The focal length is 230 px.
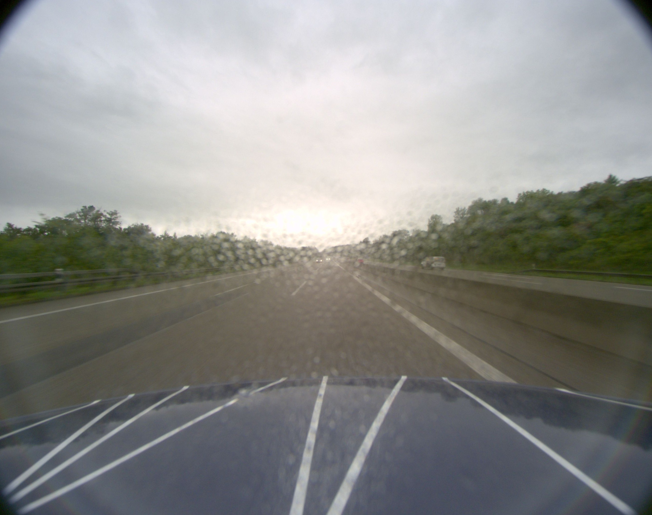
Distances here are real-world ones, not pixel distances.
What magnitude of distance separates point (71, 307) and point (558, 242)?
4275 cm

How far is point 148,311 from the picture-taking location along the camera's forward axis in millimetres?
8016

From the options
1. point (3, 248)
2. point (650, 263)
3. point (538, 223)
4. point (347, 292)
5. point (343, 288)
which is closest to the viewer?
point (347, 292)

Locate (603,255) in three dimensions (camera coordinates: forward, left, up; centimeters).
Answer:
(2342, -2796, 19)

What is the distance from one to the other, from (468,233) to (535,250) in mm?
21999

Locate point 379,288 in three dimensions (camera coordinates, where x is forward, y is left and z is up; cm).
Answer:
(1195, -273, -159)

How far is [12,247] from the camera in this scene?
14718mm

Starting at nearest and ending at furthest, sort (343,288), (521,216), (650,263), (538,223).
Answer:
(343,288) < (650,263) < (538,223) < (521,216)

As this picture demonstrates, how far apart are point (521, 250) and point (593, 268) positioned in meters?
10.8

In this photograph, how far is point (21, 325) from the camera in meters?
6.49

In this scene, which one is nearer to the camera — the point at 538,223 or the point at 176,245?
the point at 176,245

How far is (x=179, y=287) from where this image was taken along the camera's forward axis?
1508cm

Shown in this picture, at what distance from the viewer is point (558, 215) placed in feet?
114

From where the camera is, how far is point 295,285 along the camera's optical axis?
14.4 metres

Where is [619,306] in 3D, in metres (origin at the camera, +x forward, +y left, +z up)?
(7.87, -9.96, -1.68)

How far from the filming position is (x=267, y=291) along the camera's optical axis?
473 inches

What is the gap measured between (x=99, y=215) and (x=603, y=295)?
99799 millimetres

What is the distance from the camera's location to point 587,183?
3721 cm

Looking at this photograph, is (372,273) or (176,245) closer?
(372,273)

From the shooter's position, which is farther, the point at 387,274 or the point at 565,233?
the point at 565,233

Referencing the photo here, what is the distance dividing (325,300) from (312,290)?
3.10 meters

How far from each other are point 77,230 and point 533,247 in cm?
4710

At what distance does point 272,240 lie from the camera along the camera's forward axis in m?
63.4
